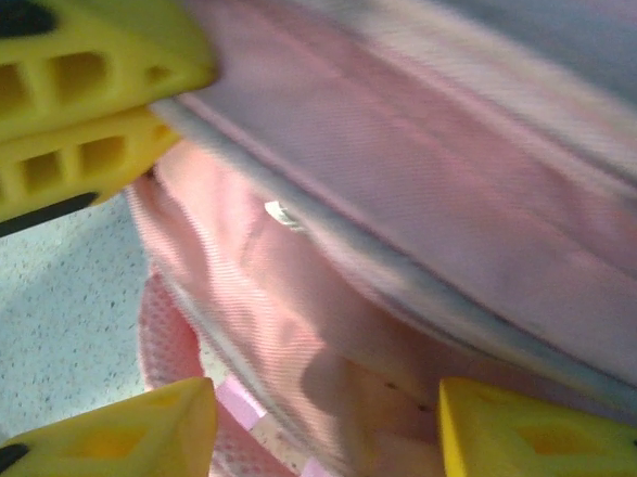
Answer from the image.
pixel (107, 388) depth (from camera) = 26 centimeters
depth margin pixel (12, 275) over pixel (226, 97) = 25 centimeters
distant one of pixel (54, 69), pixel (101, 163) = Pixel (101, 163)
